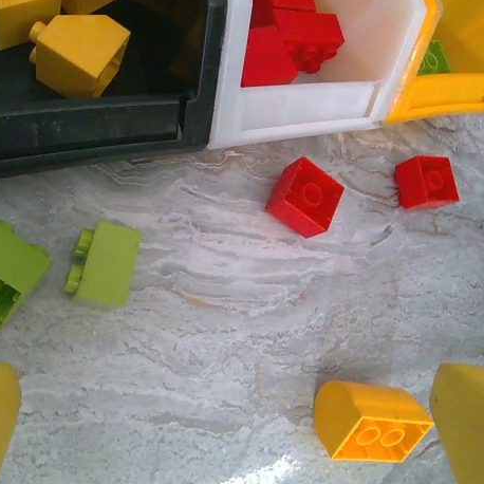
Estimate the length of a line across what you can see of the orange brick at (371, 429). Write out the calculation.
True size ~ 3.7 cm
Edges: (369, 460), (375, 386)
Apparent size = sqrt((375 - 369)**2 + (460 - 386)**2) = 74 px
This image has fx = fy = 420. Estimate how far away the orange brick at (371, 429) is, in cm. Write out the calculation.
Distance from the camera = focal length * true size / apparent size = 420 * 3.7 / 74 = 21.0 cm
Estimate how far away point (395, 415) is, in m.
0.200
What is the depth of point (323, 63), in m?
0.269
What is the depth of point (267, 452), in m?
0.207
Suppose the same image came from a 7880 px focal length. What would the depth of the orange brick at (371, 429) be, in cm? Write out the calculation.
Distance from the camera = focal length * true size / apparent size = 7880 * 3.7 / 74 = 394.0 cm
